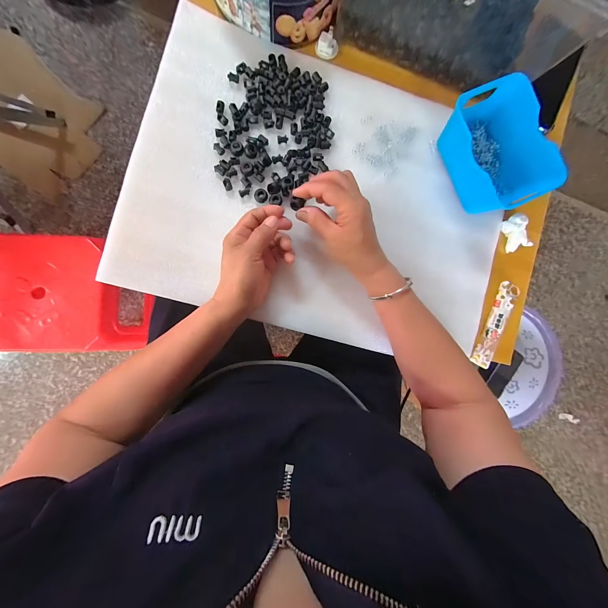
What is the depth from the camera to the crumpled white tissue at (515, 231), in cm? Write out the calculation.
Edge pixels: (512, 215), (519, 248)
Actual size across the view ≈ 5.1 cm
Apparent size = sqrt((519 - 512)^2 + (248 - 215)^2) = 34 px
Focal length ≈ 260 px
Depth = focal length * actual size / apparent size = 260 * 5.1 / 34 = 39.0 cm
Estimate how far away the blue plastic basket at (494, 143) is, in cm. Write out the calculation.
Edge pixels: (473, 88), (523, 205)
Actual size across the view ≈ 16.8 cm
Apparent size = sqrt((523 - 473)^2 + (205 - 88)^2) = 127 px
Depth = focal length * actual size / apparent size = 260 * 16.8 / 127 = 34.4 cm
